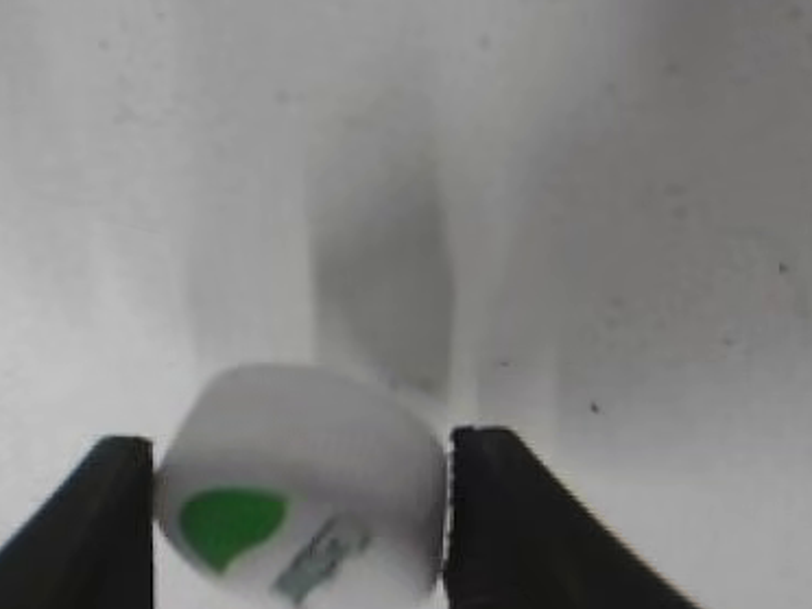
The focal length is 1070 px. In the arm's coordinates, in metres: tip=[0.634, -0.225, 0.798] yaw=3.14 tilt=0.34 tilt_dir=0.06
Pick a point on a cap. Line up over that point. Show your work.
Cap: pixel (304, 514)
Going straight down, the gripper lands at: (302, 512)
Offset right in the image: about 0.004 m
Offset up in the image: about 0.009 m
Image right, in the arm's axes = (cos(yaw), sin(yaw)) = (cos(3.14), sin(3.14)) = (-1.000, 0.002)
Image up, in the arm's axes = (-sin(yaw), cos(yaw)) = (-0.002, -1.000)
Move = offset right * image right + offset up * image up = 0.004 * (-1.000, 0.002) + 0.009 * (-0.002, -1.000) = (-0.004, -0.009) m
Goal = tip + move = (0.634, -0.225) + (-0.004, -0.009) = (0.630, -0.234) m
Length of the move = sqrt((-0.004)^2 + (-0.009)^2) = 0.010 m
Lined up already (within 0.02 m)? 0.010 < 0.02, so yes
